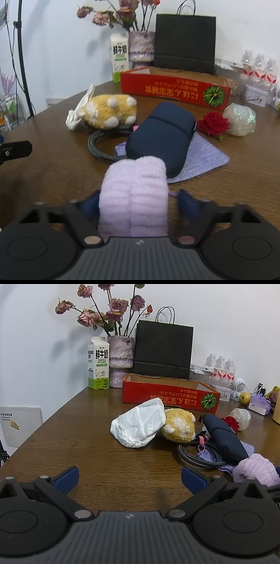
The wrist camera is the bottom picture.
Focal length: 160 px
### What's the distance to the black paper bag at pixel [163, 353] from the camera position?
66.1 cm.

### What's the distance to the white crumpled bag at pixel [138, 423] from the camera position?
27.2 cm.

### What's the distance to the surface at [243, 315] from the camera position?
64.5 cm.

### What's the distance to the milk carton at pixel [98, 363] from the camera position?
62.4 cm.

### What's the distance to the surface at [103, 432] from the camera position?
31.9 cm.

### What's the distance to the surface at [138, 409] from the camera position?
29.2 cm.

